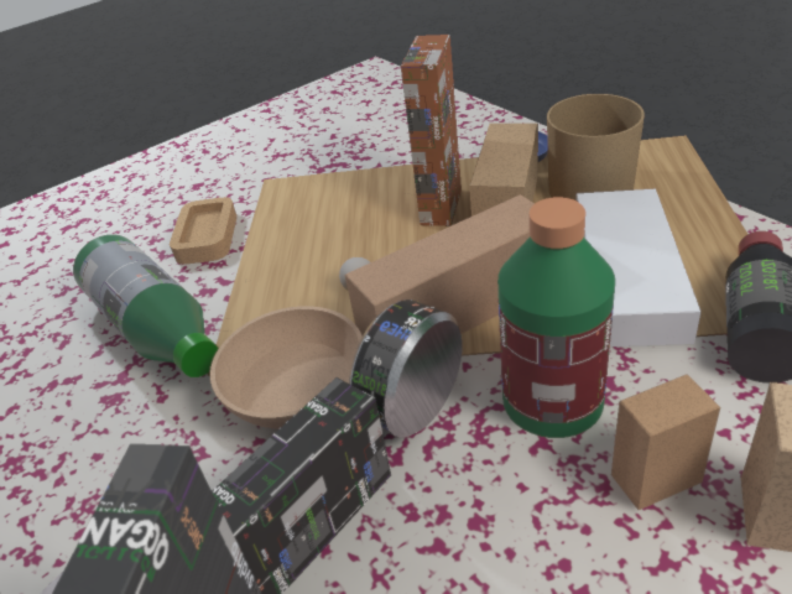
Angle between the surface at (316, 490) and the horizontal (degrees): 90°
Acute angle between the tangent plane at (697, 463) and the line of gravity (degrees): 0°
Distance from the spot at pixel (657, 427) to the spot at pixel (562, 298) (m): 0.083m
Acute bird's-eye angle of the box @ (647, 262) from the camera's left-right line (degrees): 86°
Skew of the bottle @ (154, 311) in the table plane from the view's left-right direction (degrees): 49°
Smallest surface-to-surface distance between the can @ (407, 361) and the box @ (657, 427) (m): 0.116m
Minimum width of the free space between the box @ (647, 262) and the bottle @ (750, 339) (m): 0.018m
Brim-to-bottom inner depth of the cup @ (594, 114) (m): 0.072m
